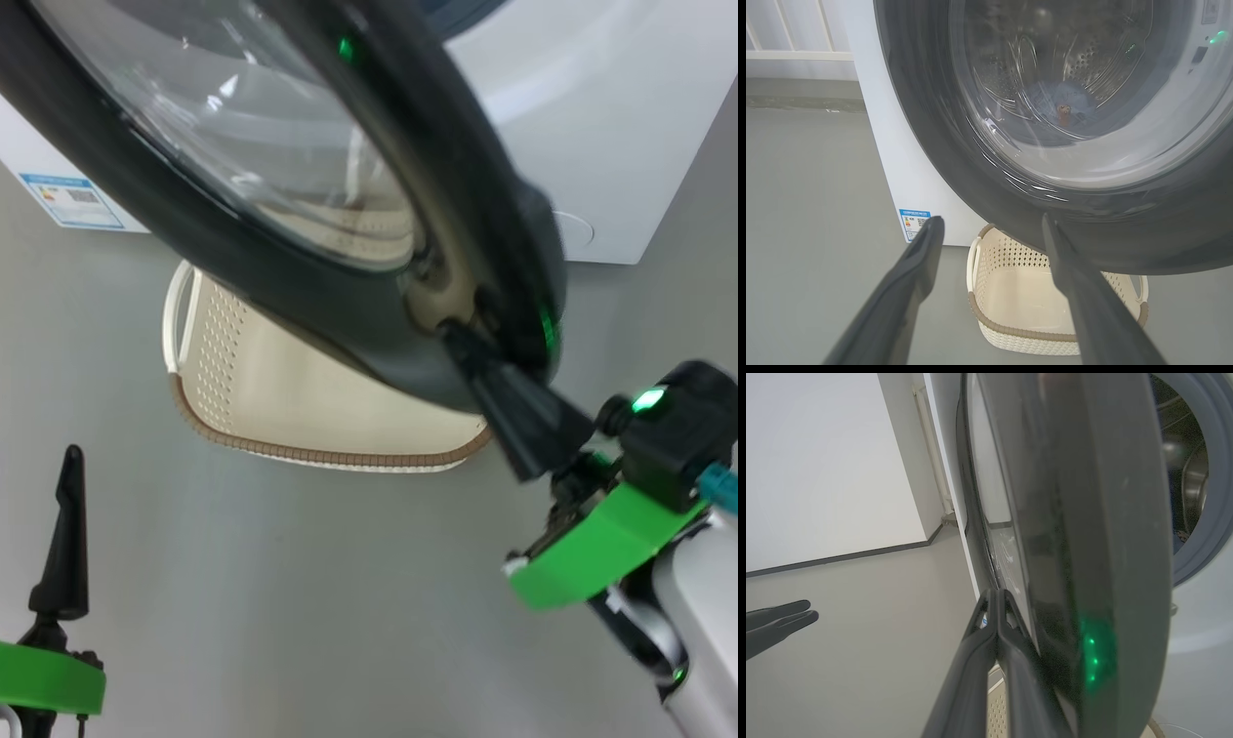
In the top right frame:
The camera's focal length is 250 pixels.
<question>Which of these is closer to the viewer: point x=802, y=315 or point x=876, y=113?</question>
<answer>point x=876, y=113</answer>
<question>Is point x=1178, y=80 less than 700 mm from the camera? (Y/N)</question>
<answer>Y</answer>
<question>How far is point x=784, y=142 from the washing machine door @ x=1097, y=126 (mm)?</question>
<answer>1028 mm</answer>
<question>Depth to the washing machine door @ x=1097, y=126, please. In mm, please.</question>
<answer>405 mm</answer>
<question>In this image, which is closer: point x=1149, y=72 or point x=784, y=142?</question>
<answer>point x=1149, y=72</answer>
<question>What depth would a depth sensor at the camera report for point x=796, y=33 (mm)?</question>
<answer>901 mm</answer>
<question>How far is point x=908, y=190 from me, looking through this camera (mm)?</question>
<answer>484 mm</answer>
